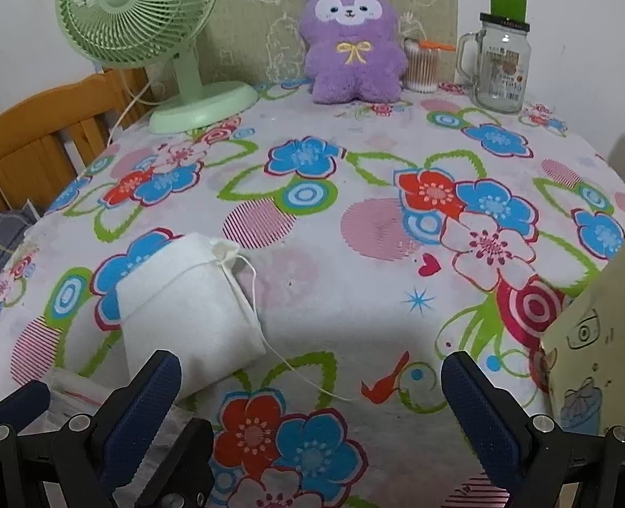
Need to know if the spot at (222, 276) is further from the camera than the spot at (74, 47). no
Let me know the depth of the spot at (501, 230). about 20.4cm
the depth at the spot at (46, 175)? about 61.4cm
